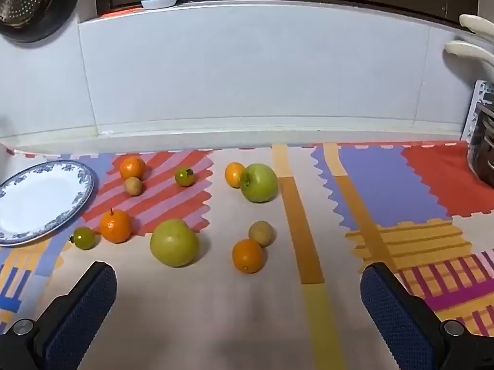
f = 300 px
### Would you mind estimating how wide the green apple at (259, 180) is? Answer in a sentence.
The breadth of the green apple at (259, 180) is about 47 millimeters.

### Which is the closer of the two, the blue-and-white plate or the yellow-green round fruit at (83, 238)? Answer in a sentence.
Between the yellow-green round fruit at (83, 238) and the blue-and-white plate, the nearer to the camera turns out to be the yellow-green round fruit.

